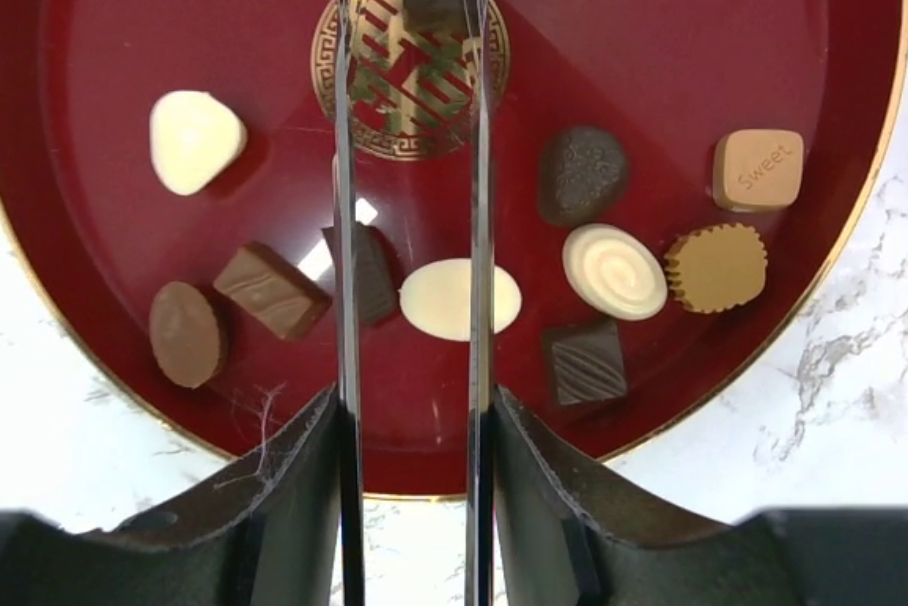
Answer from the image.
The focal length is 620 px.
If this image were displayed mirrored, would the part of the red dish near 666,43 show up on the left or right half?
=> left
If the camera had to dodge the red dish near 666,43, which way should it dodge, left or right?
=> left
